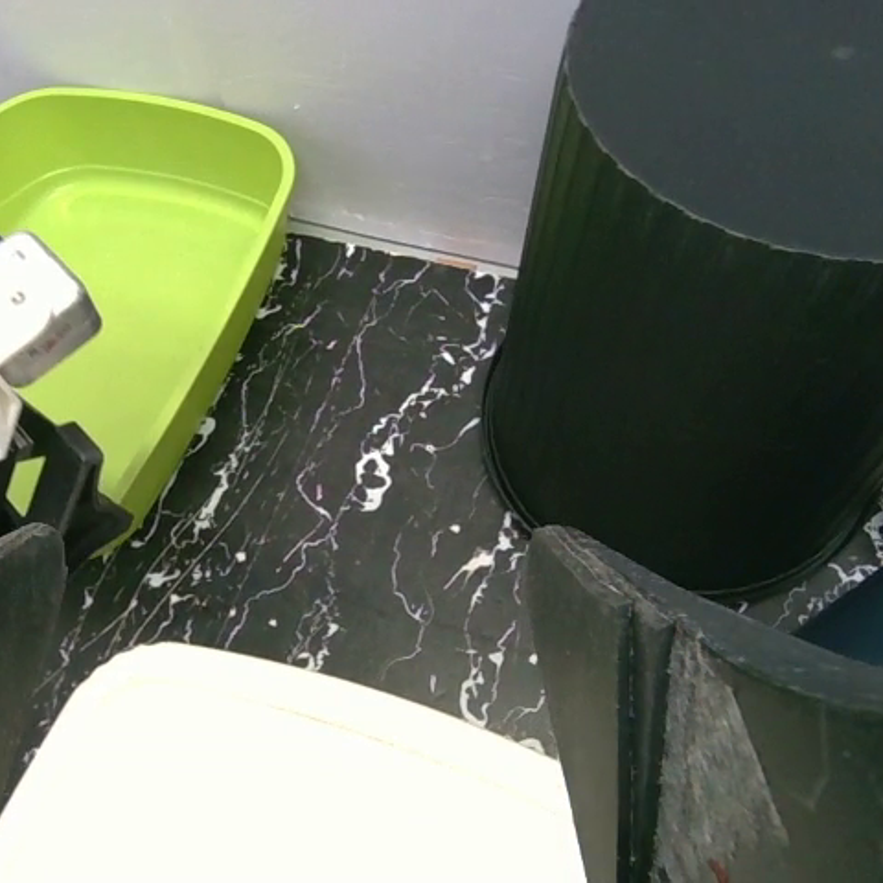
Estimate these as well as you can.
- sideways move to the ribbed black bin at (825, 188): 0.159 meters to the right
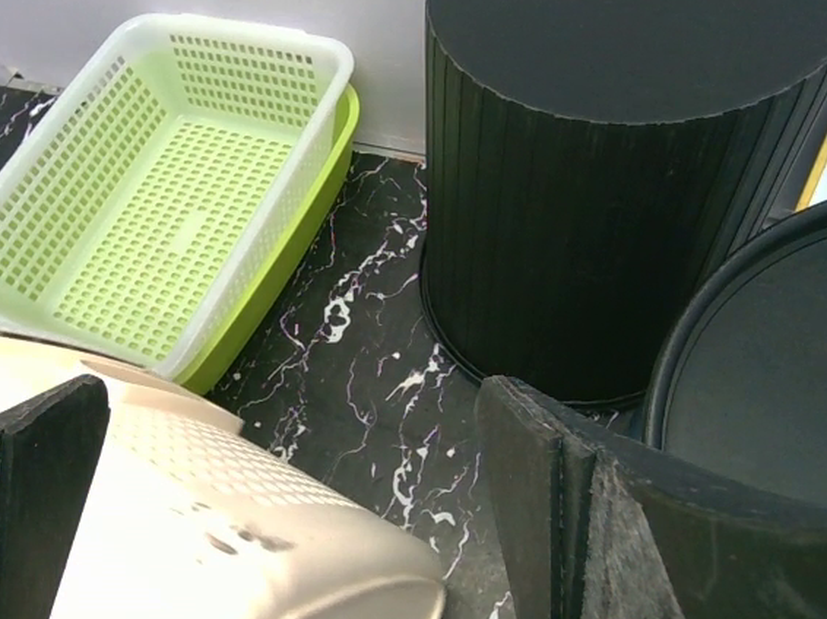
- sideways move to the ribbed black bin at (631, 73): 0.136 meters to the right
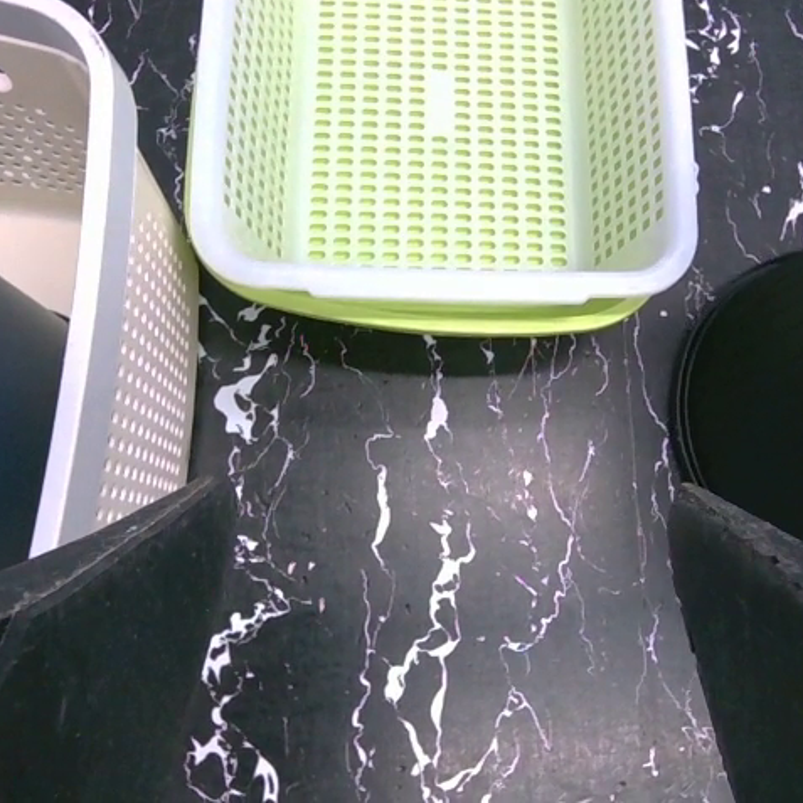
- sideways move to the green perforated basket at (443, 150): 0.011 meters to the left
